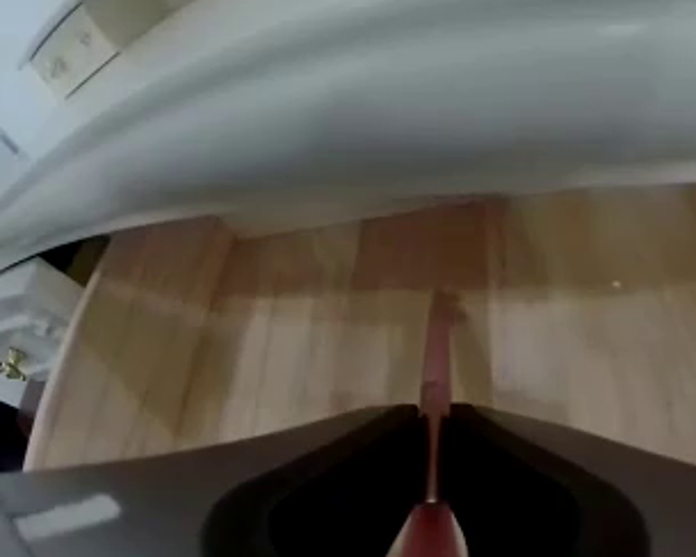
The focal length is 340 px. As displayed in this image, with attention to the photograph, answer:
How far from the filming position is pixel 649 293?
11.7 cm

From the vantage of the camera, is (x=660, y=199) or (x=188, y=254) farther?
(x=188, y=254)

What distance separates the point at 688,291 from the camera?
0.350ft

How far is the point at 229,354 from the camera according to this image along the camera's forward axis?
213mm

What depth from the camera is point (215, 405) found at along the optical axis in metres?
0.199

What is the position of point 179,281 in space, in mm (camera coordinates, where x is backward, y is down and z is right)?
(-219, 3, -107)

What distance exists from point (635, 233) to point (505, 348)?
90mm

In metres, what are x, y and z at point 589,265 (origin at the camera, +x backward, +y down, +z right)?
(-0.138, -0.004, 0.114)

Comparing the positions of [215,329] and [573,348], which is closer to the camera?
[573,348]

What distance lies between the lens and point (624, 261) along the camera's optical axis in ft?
0.425

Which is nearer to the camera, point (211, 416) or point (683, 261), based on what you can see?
point (683, 261)

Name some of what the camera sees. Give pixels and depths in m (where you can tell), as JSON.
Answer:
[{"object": "bare drawer floor", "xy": [665, 332], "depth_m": 0.106}, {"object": "slim red stick", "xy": [432, 549]}]

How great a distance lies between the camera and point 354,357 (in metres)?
0.176

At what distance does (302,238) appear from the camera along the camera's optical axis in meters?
0.237

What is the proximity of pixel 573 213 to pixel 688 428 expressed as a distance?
11.8cm

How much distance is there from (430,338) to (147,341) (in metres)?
0.157

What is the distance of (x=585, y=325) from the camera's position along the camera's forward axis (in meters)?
0.127

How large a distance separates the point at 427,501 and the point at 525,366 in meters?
0.069
